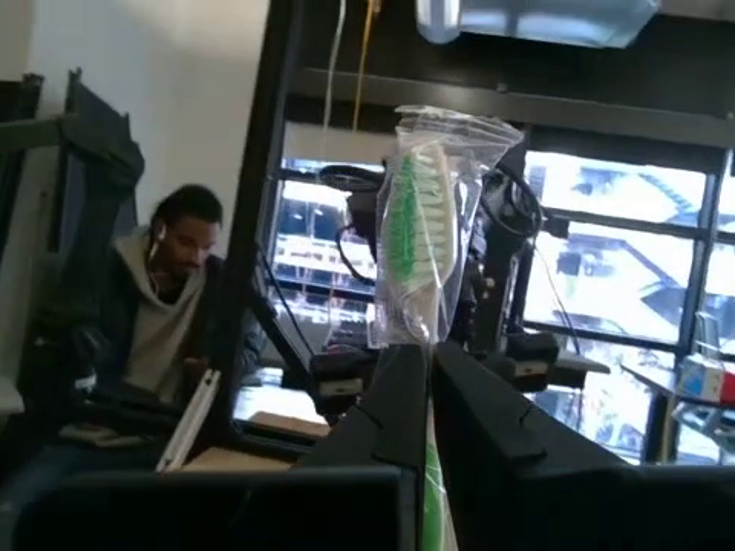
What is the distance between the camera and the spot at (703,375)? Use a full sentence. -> The spot at (703,375) appears at a camera distance of 2.1 meters.
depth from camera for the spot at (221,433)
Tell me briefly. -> The spot at (221,433) sits 0.7 meters from the camera.
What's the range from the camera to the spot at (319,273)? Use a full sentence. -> The distance between the lens and the spot at (319,273) is 3.5 meters.
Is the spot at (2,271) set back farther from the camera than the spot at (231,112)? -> No.
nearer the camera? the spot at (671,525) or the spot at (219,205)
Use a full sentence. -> In the depth comparison of the spot at (671,525) and the spot at (219,205), the closer one is the spot at (671,525).
